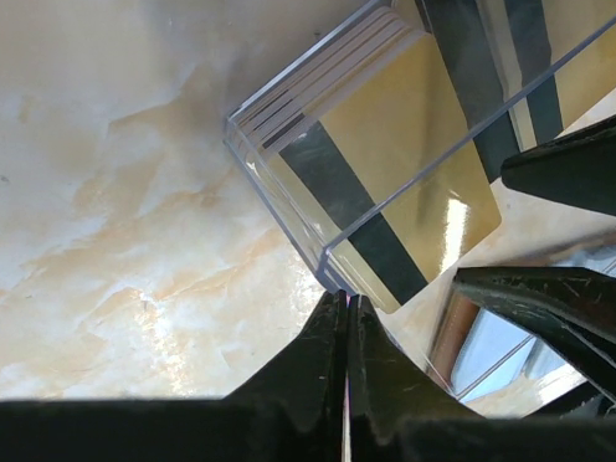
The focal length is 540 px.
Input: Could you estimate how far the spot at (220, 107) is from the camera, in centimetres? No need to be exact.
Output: about 15 cm
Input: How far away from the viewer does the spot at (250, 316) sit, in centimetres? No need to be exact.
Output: about 20 cm
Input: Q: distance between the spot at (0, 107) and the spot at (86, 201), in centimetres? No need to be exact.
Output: about 3 cm
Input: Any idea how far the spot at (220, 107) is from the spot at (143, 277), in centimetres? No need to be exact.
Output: about 6 cm
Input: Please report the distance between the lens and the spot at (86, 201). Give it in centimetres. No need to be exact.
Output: about 14 cm
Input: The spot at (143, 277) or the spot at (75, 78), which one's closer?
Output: the spot at (75, 78)
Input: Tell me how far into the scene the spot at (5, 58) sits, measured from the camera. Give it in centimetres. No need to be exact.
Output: about 12 cm
